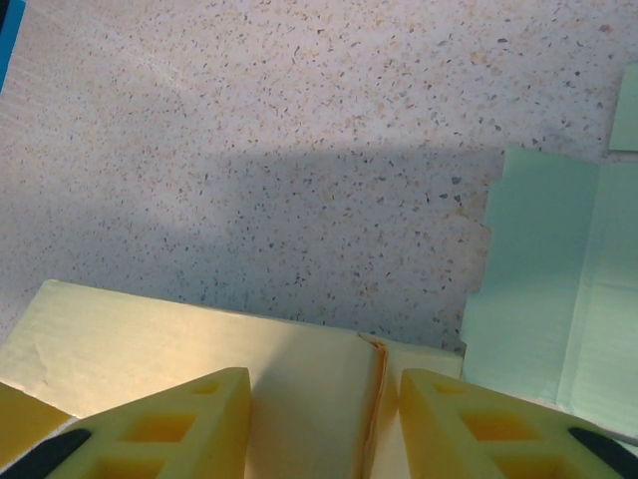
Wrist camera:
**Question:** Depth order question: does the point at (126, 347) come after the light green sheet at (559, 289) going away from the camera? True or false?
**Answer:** false

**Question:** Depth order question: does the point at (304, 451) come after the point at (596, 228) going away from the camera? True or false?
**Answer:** false

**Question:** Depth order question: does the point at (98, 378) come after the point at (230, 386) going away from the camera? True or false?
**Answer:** true

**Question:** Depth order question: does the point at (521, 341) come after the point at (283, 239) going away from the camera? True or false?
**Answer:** false

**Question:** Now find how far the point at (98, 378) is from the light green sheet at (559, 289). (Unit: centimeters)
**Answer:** 17.0

